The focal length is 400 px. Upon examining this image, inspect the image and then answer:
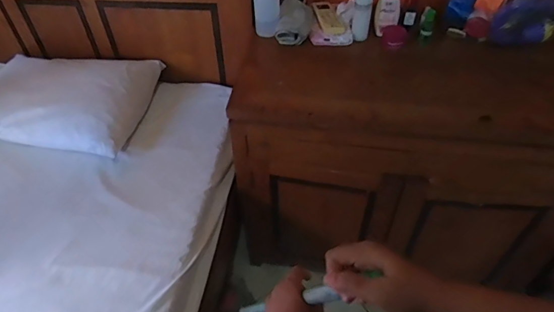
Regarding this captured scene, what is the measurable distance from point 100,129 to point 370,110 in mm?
686

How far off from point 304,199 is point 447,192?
1.097 ft

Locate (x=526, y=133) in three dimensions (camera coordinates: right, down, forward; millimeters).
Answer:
(467, -46, 812)

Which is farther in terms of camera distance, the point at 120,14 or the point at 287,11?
the point at 120,14

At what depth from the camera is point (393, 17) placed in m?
0.968

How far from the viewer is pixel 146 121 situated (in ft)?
3.836

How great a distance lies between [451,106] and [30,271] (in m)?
0.965

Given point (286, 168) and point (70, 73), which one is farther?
point (70, 73)

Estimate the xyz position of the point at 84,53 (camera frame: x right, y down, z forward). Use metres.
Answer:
(-0.641, -0.342, 1.270)

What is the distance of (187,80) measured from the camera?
4.229ft

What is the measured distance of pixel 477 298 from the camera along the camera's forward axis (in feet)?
1.283

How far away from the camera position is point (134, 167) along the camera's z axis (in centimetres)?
105.1

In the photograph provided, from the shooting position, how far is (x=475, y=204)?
959 millimetres

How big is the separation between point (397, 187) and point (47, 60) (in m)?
1.131

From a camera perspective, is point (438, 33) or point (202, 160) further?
point (202, 160)

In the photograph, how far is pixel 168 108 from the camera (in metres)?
1.205

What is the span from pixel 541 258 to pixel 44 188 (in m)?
1.238

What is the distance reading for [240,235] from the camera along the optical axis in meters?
1.324

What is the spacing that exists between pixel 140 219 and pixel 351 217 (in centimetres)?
54.0

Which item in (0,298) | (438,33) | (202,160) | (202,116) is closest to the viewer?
(0,298)

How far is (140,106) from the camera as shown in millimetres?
1164

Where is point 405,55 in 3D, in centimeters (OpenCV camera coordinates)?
(29.5, -23.6, 95.8)

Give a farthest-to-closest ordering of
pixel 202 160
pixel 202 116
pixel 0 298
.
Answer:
pixel 202 116 > pixel 202 160 > pixel 0 298
